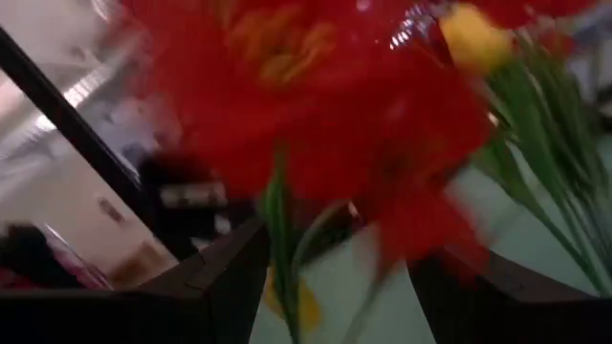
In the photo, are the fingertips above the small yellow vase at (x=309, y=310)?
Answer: yes
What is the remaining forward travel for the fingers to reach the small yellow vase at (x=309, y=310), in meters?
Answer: 0.295
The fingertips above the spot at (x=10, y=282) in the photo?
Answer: yes
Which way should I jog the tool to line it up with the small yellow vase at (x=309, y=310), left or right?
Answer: left
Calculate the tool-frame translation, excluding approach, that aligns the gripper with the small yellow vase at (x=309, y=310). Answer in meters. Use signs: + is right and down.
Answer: -0.011, 0.326
